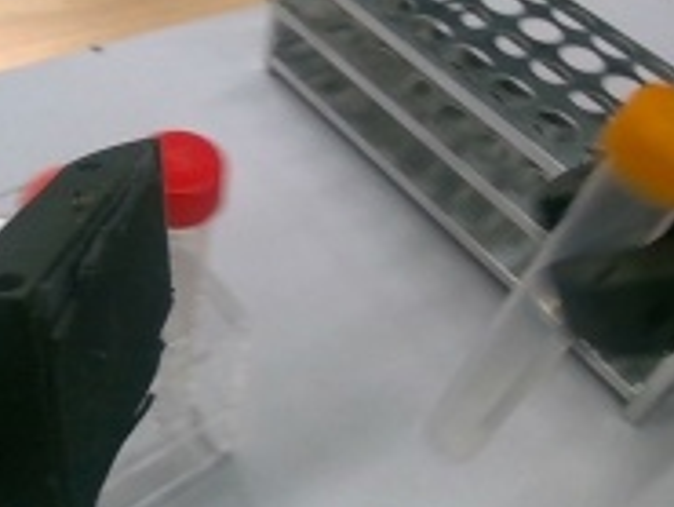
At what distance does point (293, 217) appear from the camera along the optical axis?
0.342 m

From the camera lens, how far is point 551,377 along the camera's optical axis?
0.308 metres

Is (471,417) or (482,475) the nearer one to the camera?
(471,417)

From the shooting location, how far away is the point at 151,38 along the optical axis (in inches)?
16.11

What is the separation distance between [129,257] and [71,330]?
0.050 ft

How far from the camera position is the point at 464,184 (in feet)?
1.093

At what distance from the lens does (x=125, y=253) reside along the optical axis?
9.1 cm

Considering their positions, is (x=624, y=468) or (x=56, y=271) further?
(x=624, y=468)

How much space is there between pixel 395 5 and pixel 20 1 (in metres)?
0.242

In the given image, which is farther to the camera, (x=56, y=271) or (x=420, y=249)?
(x=420, y=249)

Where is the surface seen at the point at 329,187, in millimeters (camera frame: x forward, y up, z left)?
(357, 30, 3)

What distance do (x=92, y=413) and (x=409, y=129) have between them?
0.866ft

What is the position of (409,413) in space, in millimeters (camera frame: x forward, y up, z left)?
(288, -56, -26)

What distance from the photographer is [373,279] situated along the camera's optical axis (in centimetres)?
32.7

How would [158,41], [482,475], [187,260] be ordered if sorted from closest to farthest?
[187,260] < [482,475] < [158,41]

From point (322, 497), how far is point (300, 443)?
20 mm

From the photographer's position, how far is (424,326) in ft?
1.029

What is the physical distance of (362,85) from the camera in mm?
347

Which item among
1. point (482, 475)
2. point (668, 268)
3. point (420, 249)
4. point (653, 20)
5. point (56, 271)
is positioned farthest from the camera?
point (653, 20)

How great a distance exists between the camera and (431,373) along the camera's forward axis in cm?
30.0

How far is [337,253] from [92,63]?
16.3 cm

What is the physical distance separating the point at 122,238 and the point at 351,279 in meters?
0.238

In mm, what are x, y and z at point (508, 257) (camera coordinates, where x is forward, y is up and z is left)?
(320, -1, -69)
